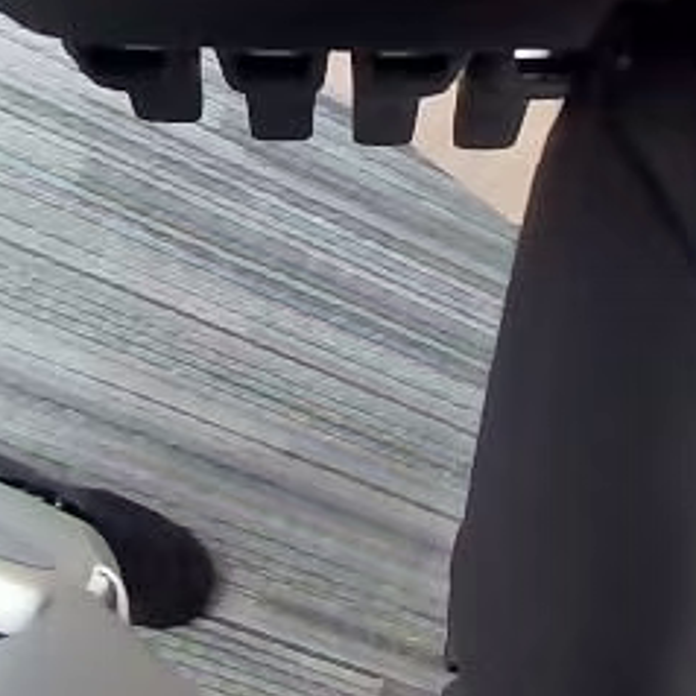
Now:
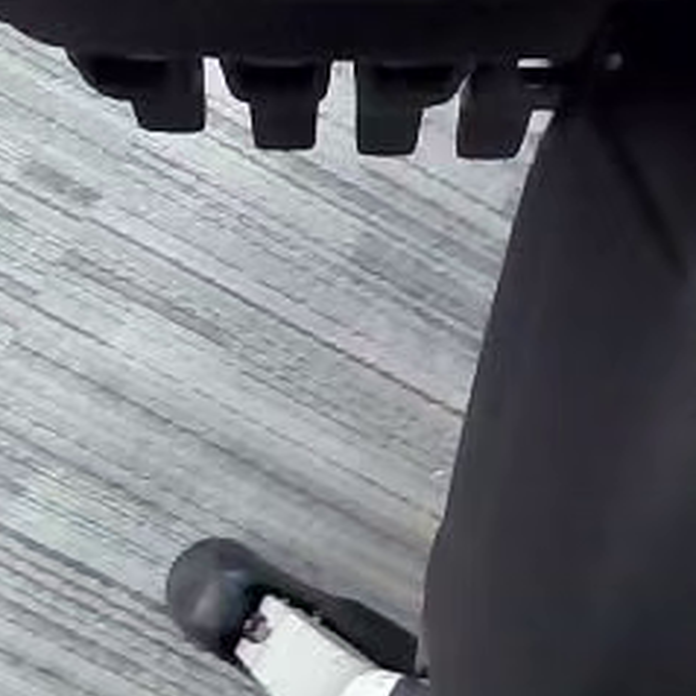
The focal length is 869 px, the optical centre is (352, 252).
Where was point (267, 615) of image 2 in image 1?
[3, 505]
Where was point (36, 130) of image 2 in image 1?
out of view
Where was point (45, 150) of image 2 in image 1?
out of view
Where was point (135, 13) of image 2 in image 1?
on the gripper
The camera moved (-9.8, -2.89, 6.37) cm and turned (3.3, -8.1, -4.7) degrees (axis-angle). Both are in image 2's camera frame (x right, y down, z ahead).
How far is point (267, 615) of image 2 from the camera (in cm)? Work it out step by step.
Match in image 1: (3, 505)
Lens distortion: small
With the camera's turn undone = (3, 505) rotated by (-3.3, 8.1, 4.7) degrees = (114, 523)
Shift in x = 114 - 267 = -153 px
Pixels from centre = 114 - 352 = -238 px
Depth = (focal length · move right - pixels from centre · move ahead) / shift = (869 · (-9.8) - (-238) · 6.37) / (-153) = (-8516.2 - (-1516.06)) / (-153) = -7000.14 / (-153) = 45.8 cm
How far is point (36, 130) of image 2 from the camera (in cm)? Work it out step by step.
Match in image 1: out of view, so can't triangulate
Estimated depth ≈ 53.8 cm
